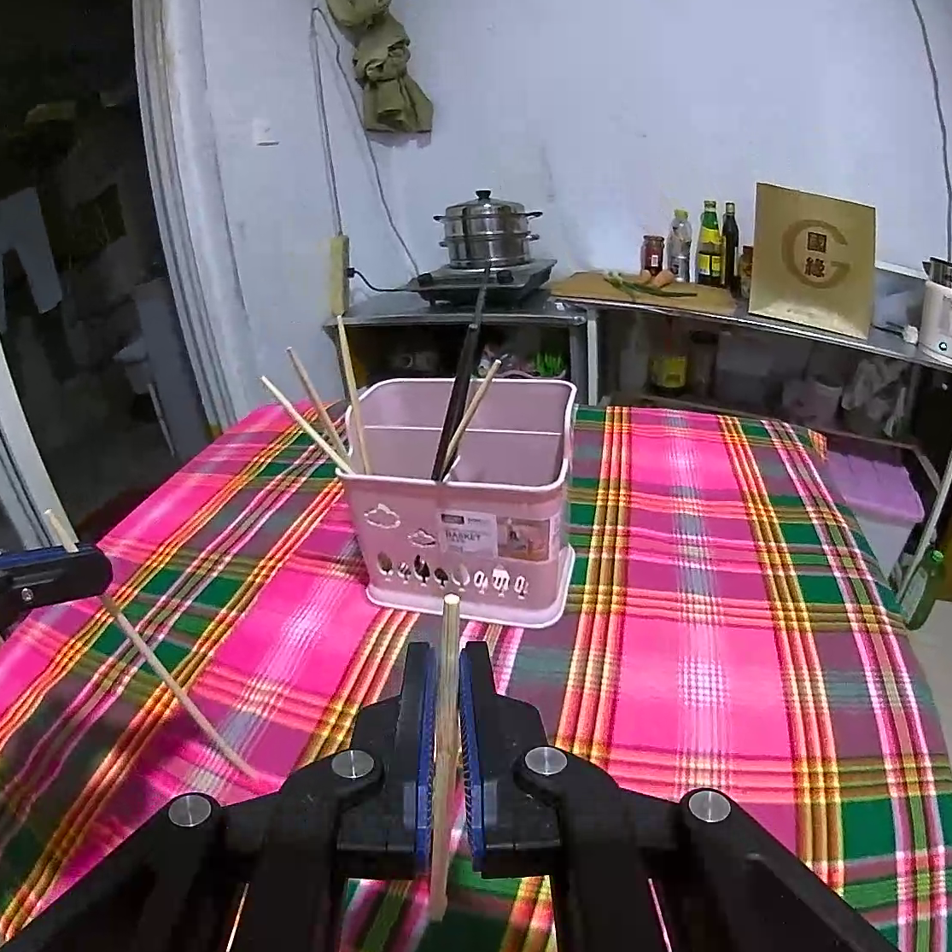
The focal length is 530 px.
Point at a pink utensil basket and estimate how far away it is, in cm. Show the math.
Pixel: (485, 534)
Endpoints: (348, 500), (567, 504)
Apparent size = √((567 − 348)² + (504 − 500)²) = 219 px
Real size ≈ 14.0 cm
Depth = focal length × real size / apparent size = 530 × 14.0 / 219 = 33.9 cm
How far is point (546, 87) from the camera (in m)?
1.143
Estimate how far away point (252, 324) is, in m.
1.194
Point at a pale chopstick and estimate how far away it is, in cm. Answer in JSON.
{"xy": [328, 450], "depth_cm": 33.5}
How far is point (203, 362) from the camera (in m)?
1.269
